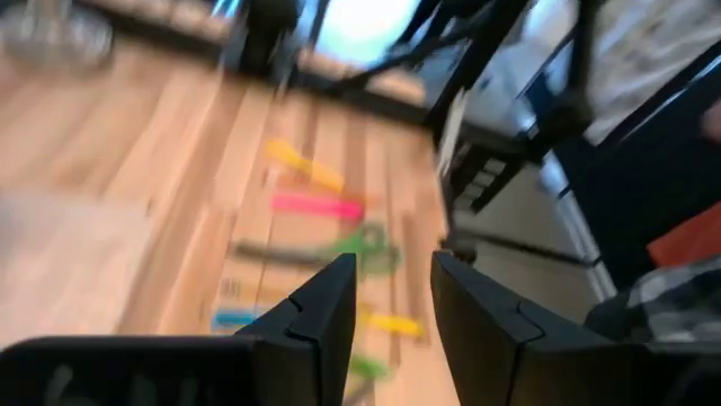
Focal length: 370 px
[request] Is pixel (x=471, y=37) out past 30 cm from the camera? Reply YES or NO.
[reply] YES.
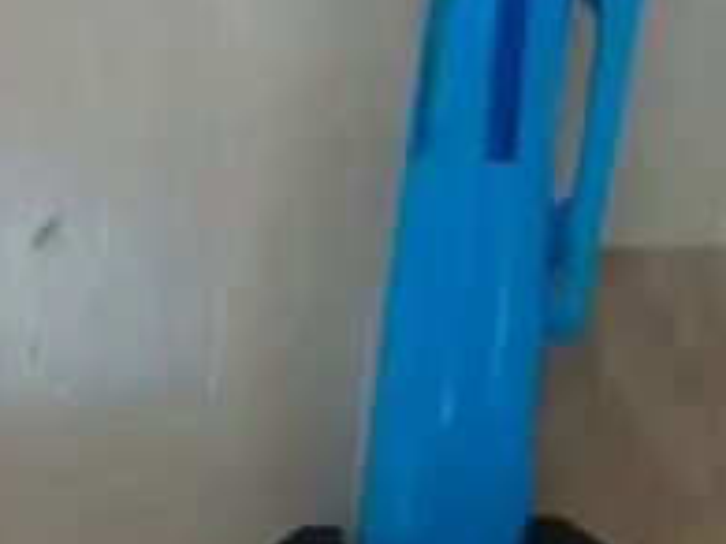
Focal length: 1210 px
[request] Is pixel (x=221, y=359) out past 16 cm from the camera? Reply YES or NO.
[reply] NO.
